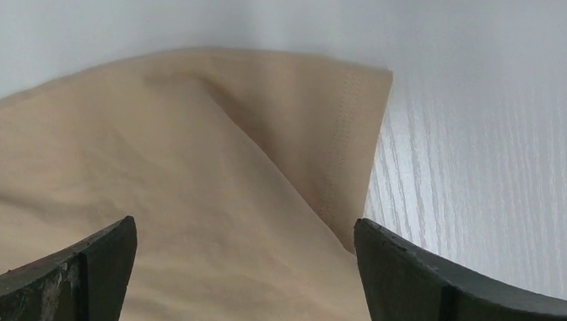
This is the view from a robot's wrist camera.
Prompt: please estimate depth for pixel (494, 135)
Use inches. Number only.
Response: 7.8

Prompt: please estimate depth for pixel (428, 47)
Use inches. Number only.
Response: 7.7

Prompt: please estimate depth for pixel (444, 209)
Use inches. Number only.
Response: 8.0

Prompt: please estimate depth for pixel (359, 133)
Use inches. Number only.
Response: 8.0

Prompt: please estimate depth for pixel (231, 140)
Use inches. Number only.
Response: 8.1

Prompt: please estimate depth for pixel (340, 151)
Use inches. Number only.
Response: 8.0

